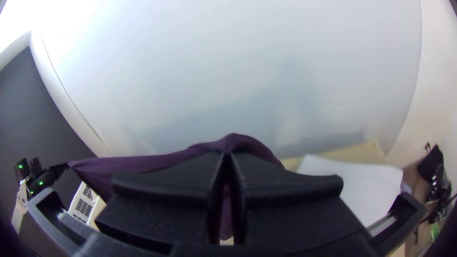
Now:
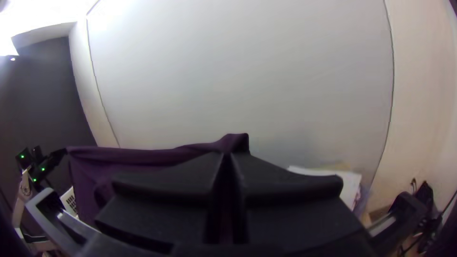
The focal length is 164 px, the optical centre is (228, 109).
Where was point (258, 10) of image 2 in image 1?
out of view
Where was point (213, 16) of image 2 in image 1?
out of view
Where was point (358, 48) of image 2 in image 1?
out of view
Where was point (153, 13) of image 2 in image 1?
out of view
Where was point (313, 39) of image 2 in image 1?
out of view
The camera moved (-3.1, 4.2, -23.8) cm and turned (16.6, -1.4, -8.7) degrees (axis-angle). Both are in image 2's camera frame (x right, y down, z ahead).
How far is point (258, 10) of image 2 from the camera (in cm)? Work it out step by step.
Same point in image 1: out of view, so can't triangulate
Estimated depth ≈ 47.2 cm
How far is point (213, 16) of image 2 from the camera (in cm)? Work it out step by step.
Same point in image 1: out of view, so can't triangulate
Estimated depth ≈ 52.3 cm
